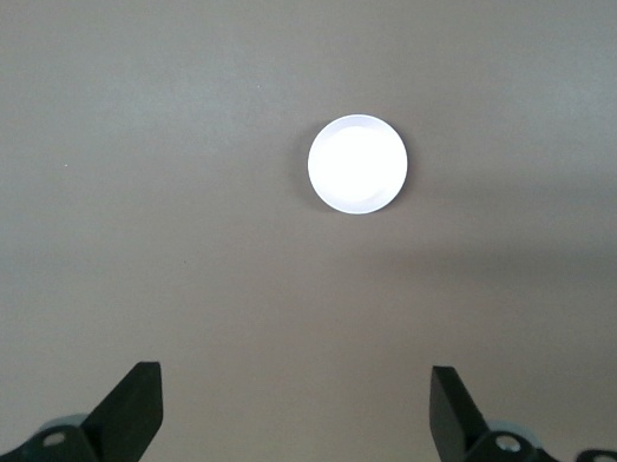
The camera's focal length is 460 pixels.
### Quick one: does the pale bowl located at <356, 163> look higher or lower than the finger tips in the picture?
higher

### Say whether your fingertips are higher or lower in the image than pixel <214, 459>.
higher

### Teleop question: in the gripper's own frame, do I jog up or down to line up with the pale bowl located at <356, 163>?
up

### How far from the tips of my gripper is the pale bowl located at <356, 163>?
about 17.6 inches

